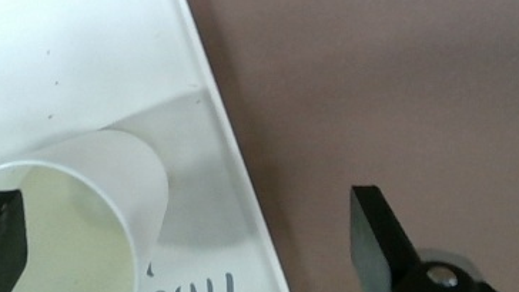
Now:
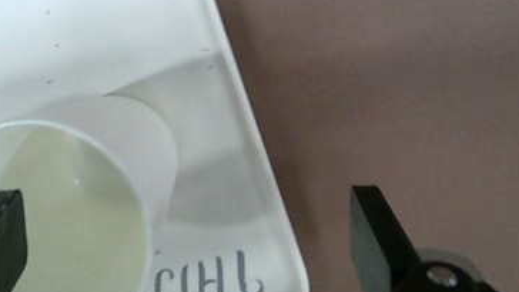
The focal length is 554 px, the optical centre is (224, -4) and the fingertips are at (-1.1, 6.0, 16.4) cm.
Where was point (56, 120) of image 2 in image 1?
[53, 160]
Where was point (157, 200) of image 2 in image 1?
[145, 229]
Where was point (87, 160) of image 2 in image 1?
[82, 194]
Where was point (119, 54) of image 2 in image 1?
[113, 90]
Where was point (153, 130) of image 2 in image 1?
[144, 162]
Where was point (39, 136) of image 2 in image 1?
[38, 172]
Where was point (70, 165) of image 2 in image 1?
[68, 198]
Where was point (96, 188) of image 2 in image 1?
[90, 218]
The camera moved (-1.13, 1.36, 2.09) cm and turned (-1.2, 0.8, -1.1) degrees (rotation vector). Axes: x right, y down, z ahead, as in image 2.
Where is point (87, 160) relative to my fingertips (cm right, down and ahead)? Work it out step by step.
Match in image 1: (82, 194)
Lens distortion: small, but the point shifts too little to triangulate reliably
Depth ≈ 25.0 cm
Right of the camera = (x - centre x) * depth / focal length = (87 - 224) * 25.0 / 554 = -6.2 cm
Down from the camera = (y - centre y) * depth / focal length = (160 - (-4)) * 25.0 / 554 = 7.4 cm
Offset = (right, down, depth) - fingertips = (-6.2, 7.4, 25.0) - (-1.1, 6.0, 16.4) = (-5.1, 1.4, 8.6) cm
Between the fingers? no
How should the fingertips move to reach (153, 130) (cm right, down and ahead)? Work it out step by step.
Match in image 1: (144, 162)
Lens distortion: small
Corrected for the turn = (144, 162) rotated by (1.2, -0.8, 1.1) degrees = (134, 148)
Disparity in x = 134 - 153 = -19 px
Pixels from centre = 134 - 224 = -90 px
Depth = (focal length * move right - pixels from centre * move ahead) / disparity = (554 * (-1.13) - (-90) * 2.09) / (-19) = (-626.02 - (-188.1)) / (-19) = -437.92 / (-19) = 23.0 cm
Right of the camera = (x - centre x) * depth / focal length = (153 - 224) * 23.0 / 554 = -2.9 cm
Down from the camera = (y - centre y) * depth / focal length = (130 - (-4)) * 23.0 / 554 = 5.6 cm
Offset = (right, down, depth) - fingertips = (-2.9, 5.6, 23.0) - (-1.1, 6.0, 16.4) = (-1.8, -0.4, 6.6) cm
Between the fingers? no
